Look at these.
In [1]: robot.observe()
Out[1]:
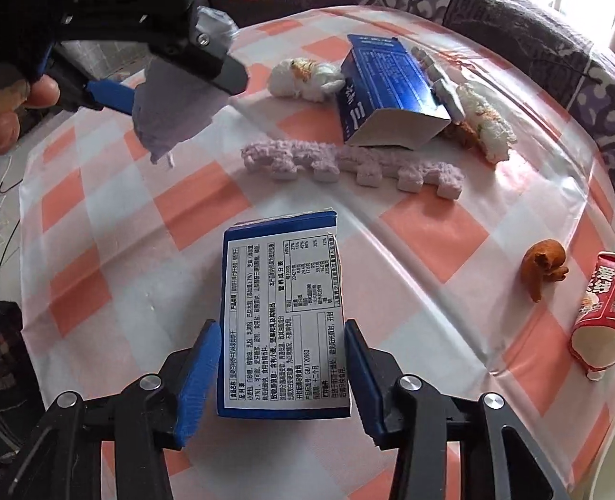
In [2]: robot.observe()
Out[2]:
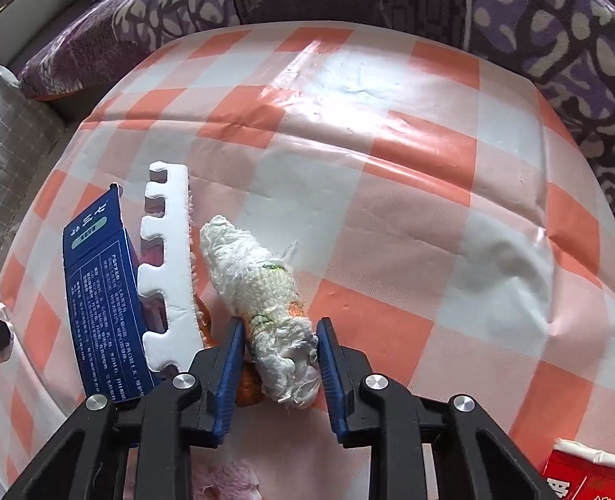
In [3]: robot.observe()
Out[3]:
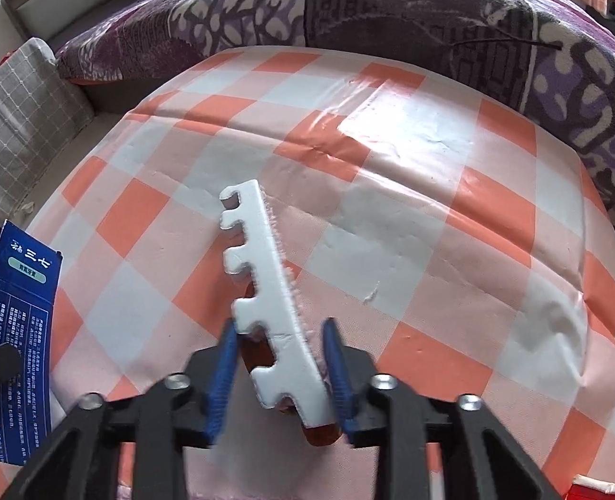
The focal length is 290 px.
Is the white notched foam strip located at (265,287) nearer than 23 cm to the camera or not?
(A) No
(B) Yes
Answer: B
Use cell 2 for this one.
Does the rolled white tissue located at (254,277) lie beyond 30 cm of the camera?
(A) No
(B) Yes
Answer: A
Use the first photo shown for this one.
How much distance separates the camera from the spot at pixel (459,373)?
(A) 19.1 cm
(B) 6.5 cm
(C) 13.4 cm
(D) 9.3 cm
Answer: C
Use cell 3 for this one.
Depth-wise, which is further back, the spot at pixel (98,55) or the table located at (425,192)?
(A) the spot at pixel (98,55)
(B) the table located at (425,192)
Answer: A
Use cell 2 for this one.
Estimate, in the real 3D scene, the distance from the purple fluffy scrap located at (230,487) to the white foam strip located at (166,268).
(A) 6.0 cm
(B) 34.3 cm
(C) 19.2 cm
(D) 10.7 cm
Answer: D
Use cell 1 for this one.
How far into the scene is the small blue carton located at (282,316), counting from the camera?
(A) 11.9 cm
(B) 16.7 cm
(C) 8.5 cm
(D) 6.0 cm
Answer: A
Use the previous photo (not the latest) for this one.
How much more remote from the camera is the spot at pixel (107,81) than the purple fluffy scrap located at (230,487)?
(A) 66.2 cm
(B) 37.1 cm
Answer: B
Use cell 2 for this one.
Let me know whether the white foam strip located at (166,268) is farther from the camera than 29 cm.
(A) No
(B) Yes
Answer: A
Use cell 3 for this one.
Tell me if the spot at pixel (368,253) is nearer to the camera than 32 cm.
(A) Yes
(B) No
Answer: A
